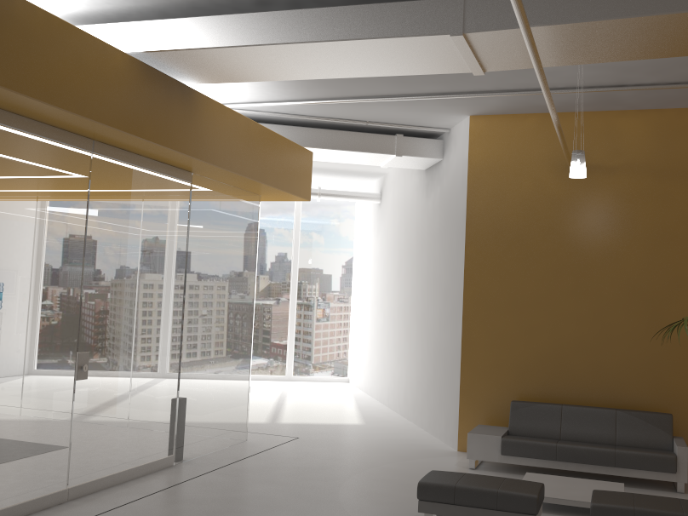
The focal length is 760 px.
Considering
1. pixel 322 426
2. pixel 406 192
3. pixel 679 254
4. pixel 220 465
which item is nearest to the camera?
pixel 220 465

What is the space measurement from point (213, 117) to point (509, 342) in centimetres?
473

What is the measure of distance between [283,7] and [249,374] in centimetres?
511

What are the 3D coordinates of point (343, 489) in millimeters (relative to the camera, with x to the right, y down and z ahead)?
(-3, 2345, 7698)

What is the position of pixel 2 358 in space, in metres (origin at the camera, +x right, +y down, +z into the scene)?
(-2.72, 0.80, 6.12)

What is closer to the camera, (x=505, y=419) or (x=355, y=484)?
(x=355, y=484)

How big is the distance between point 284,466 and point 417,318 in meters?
4.28

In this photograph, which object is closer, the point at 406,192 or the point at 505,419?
the point at 505,419

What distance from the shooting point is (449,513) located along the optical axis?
6298 mm

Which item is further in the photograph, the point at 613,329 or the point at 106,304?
the point at 613,329

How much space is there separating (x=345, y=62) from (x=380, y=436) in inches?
235

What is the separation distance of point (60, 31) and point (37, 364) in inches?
108

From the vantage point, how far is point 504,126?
10036 millimetres

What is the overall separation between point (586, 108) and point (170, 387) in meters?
6.12

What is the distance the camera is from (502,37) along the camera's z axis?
5.86m

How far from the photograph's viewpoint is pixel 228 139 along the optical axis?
841 centimetres

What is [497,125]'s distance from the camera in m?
10.1

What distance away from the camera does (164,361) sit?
8257 mm

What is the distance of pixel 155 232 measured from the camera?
803cm

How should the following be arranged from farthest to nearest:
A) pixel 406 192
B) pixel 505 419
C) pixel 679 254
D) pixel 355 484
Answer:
1. pixel 406 192
2. pixel 505 419
3. pixel 679 254
4. pixel 355 484

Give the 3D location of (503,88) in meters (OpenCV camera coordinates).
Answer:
(1.89, -2.01, 8.85)

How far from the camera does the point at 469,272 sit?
10062 millimetres

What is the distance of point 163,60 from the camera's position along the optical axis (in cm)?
701
